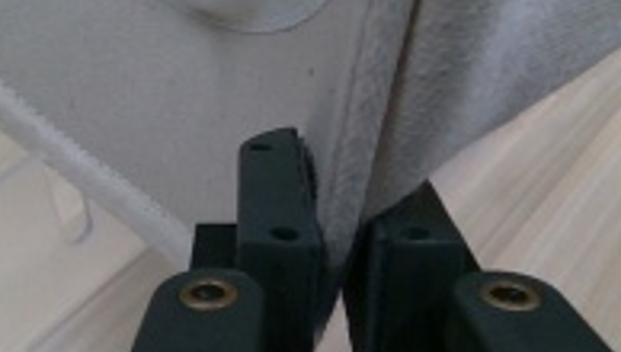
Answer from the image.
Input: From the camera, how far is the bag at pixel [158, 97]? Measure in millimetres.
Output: 169 millimetres
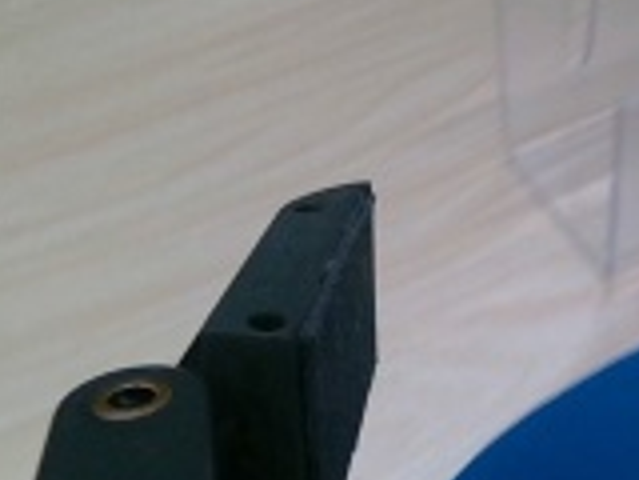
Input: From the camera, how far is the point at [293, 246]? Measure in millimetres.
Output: 98 millimetres
